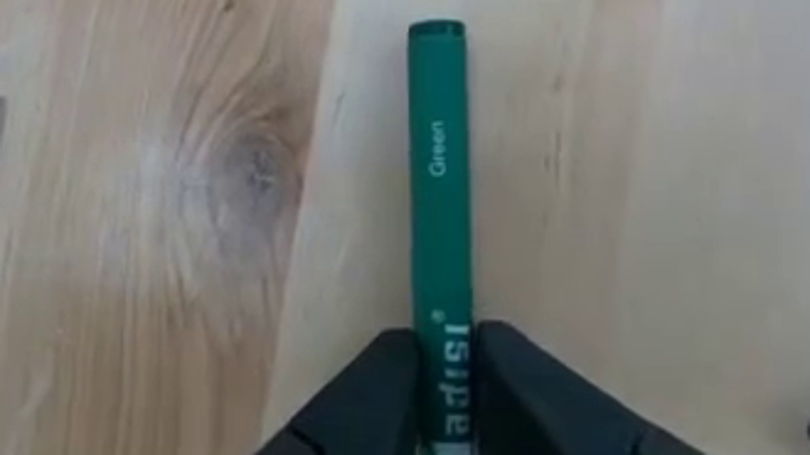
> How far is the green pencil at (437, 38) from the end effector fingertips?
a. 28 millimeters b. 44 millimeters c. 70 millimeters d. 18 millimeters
b
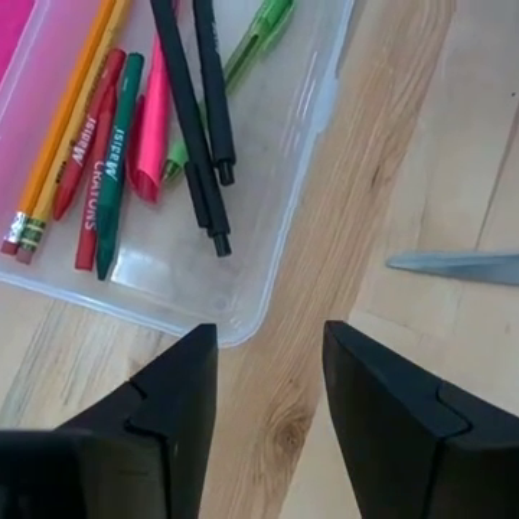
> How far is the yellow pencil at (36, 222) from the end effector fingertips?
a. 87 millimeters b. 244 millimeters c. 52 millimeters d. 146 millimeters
d
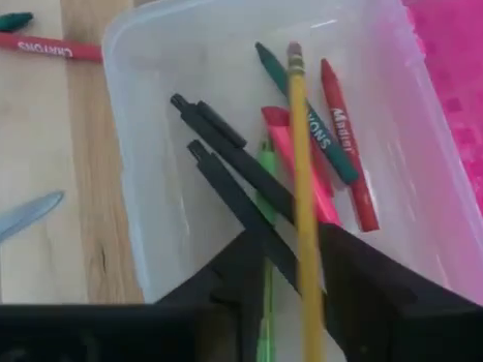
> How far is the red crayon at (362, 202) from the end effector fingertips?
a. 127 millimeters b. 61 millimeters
b
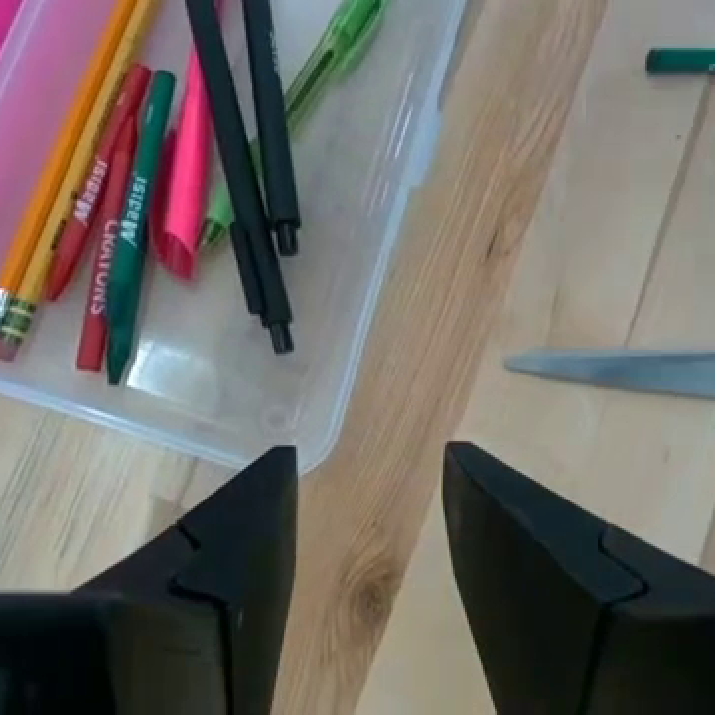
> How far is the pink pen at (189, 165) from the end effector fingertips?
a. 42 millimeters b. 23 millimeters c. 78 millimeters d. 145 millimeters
d
